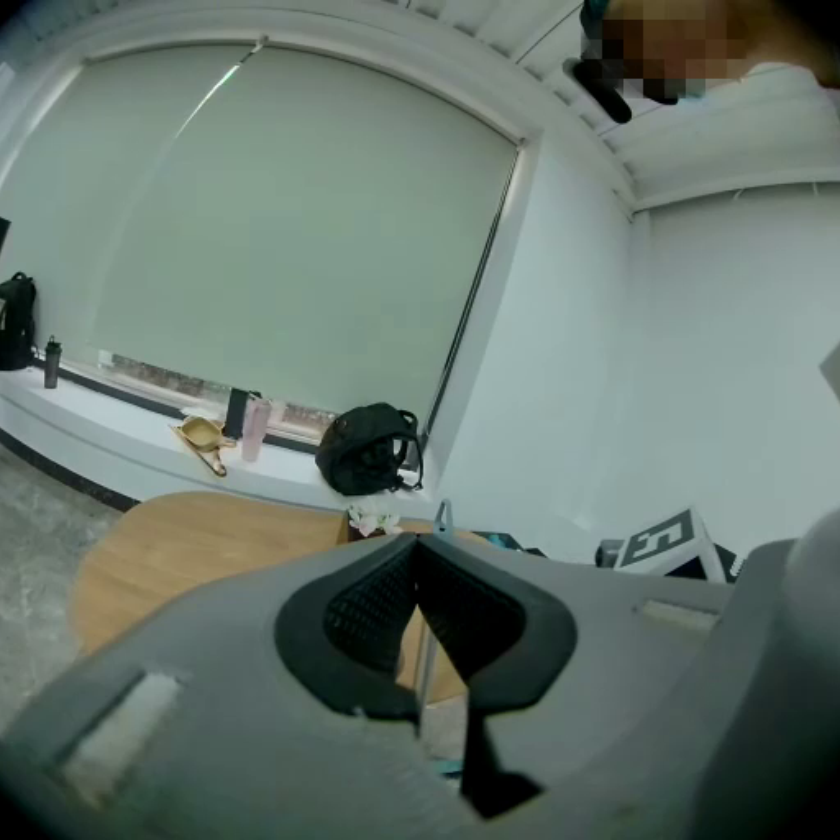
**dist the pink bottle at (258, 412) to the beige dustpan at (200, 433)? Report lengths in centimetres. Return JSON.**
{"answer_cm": 28.4}

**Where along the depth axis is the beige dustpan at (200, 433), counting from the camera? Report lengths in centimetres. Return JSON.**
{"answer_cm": 80.5}

